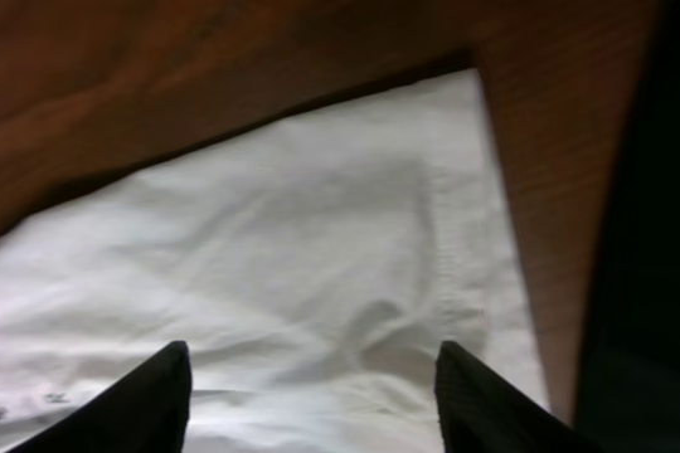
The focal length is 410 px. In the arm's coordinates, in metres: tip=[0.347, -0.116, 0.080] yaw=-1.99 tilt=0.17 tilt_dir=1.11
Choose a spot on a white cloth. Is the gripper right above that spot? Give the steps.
White cloth: pixel (304, 249)
Where the gripper would land: (349, 219)
Offset right in the image: about -0.020 m
Offset up in the image: about -0.017 m
Image right, in the arm's axes = (cos(yaw), sin(yaw)) = (cos(-1.99), sin(-1.99)) = (-0.407, -0.913)
Image up, in the arm's axes = (-sin(yaw), cos(yaw)) = (0.913, -0.407)
Move = offset right * image right + offset up * image up = -0.020 * (-0.407, -0.913) + (-0.017) * (0.913, -0.407) = (-0.007, 0.025) m
Target = tip + move = (0.347, -0.116) + (-0.007, 0.025) = (0.340, -0.091) m
Length of the move = sqrt((-0.007)^2 + 0.025^2) = 0.026 m
Lined up (within 0.02 m)? 0.026 >= 0.02, so no
